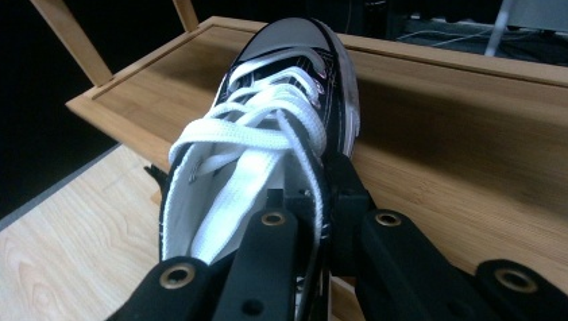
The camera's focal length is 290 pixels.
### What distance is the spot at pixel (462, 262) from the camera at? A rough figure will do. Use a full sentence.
The spot at pixel (462, 262) lies at roughly 0.14 m from the camera.

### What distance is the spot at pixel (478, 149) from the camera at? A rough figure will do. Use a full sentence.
The spot at pixel (478, 149) lies at roughly 0.18 m from the camera.

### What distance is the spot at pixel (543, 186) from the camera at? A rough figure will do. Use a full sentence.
The spot at pixel (543, 186) lies at roughly 0.16 m from the camera.

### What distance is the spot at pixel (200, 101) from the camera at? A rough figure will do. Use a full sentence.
The spot at pixel (200, 101) lies at roughly 0.28 m from the camera.

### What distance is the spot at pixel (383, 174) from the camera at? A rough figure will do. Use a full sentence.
The spot at pixel (383, 174) lies at roughly 0.18 m from the camera.

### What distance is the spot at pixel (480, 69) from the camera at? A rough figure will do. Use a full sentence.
The spot at pixel (480, 69) lies at roughly 0.23 m from the camera.

